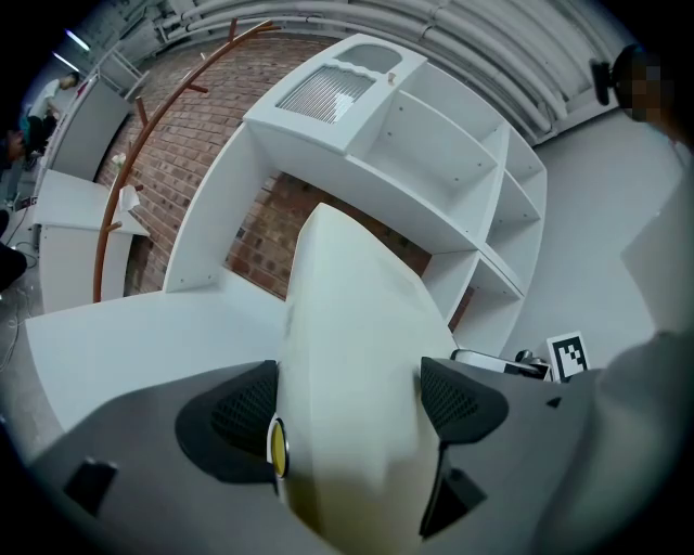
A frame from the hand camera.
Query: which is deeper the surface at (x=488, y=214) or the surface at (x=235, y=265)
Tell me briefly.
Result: Probably the surface at (x=235, y=265).
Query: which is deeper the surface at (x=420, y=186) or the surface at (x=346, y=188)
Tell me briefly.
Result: Probably the surface at (x=420, y=186).
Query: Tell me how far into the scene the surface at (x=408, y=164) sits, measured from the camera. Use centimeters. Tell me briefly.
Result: 55.8 cm.
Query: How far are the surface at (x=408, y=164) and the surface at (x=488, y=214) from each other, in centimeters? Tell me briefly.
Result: 37.5 cm or so.
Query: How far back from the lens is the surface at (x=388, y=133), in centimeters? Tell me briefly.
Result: Somewhere near 49.1 cm.
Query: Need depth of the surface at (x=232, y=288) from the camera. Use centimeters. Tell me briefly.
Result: Maybe 53.6 cm.
